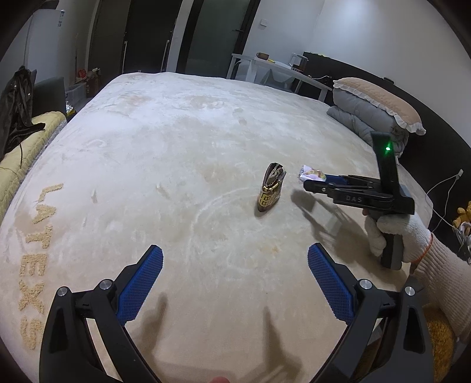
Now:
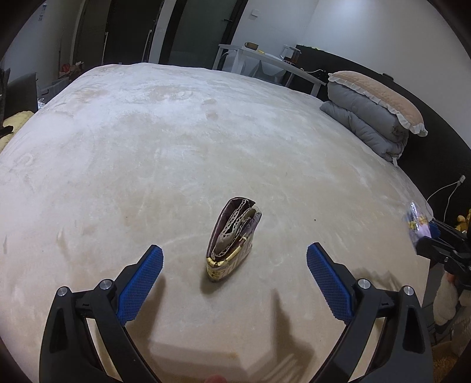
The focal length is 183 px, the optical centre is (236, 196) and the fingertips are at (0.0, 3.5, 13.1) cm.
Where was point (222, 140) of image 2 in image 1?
[253, 138]
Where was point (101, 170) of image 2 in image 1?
[178, 152]
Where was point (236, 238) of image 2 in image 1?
[275, 180]
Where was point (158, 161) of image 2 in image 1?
[216, 149]
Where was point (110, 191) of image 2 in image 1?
[190, 164]
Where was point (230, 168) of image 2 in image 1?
[262, 156]
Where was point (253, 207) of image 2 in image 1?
[282, 168]
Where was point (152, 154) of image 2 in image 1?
[210, 145]
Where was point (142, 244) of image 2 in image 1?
[217, 191]
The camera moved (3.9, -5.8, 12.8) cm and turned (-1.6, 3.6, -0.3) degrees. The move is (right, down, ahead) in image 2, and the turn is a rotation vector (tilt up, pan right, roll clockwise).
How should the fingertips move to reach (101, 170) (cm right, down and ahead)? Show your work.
Same point in image 1: (178, 152)
Lens distortion: too large to triangulate
Depth ≈ 17.5 cm
Right of the camera ≈ -16.5 cm
Down from the camera ≈ -3.3 cm
From the fingertips = (right, down, depth) − fingertips = (-16.5, -3.3, 17.5) − (0.0, 3.5, 13.1) = (-16.5, -6.8, 4.4) cm
Between the fingers? no
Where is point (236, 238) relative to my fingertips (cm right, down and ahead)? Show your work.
Same point in image 1: (275, 180)
Lens distortion: small
Without the rotation = (275, 180) rotated by (1.6, -3.6, 0.3) degrees = (263, 175)
Disparity in y = 175 − 238 = -63 px
Pixels from centre = 175 − 196 = -21 px
Depth = (focal length × move down − pixels from centre × move ahead) ÷ disparity = (183 × (-5.8) − (-21) × 12.8) ÷ (-63) = (-1061.4 − (-268.8)) ÷ (-63) = -792.6 ÷ (-63) = 12.6 cm
Right of the camera = (x − centre x) × depth ÷ focal length = (236 − 236) × 12.6 ÷ 183 = 0.0 cm
Down from the camera = (y − centre y) × depth ÷ focal length = (238 − 196) × 12.6 ÷ 183 = 2.9 cm
From the fingertips = (right, down, depth) − fingertips = (0.0, 2.9, 12.6) − (0.0, 3.5, 13.1) = (0.0, -0.6, -0.5) cm
Between the fingers? yes
